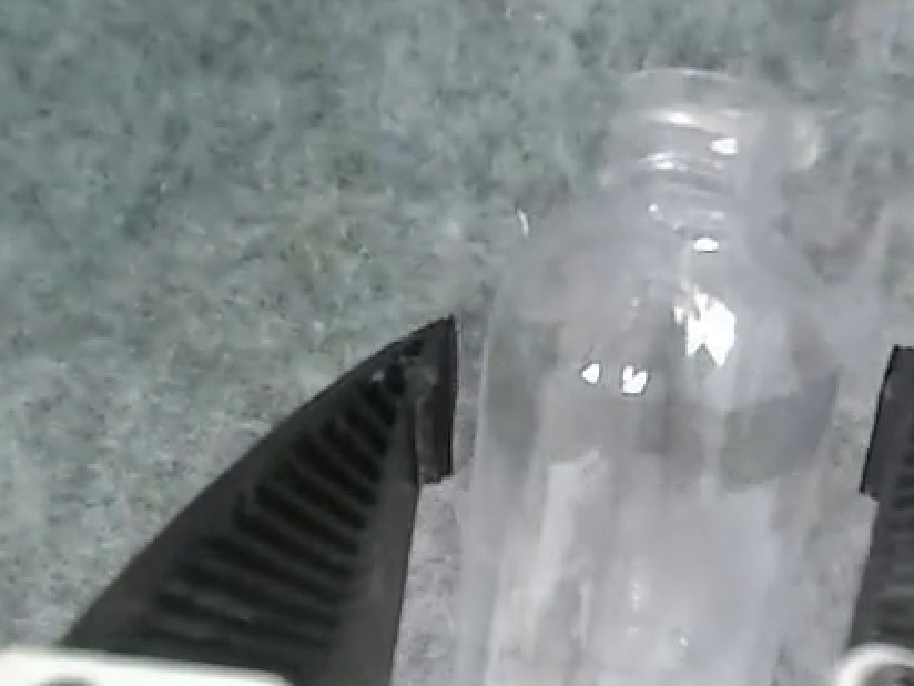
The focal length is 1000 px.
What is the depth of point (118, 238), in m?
0.134
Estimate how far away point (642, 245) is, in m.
0.139
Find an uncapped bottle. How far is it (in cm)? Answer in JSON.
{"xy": [644, 445], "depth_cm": 13.9}
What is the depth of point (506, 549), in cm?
14.6
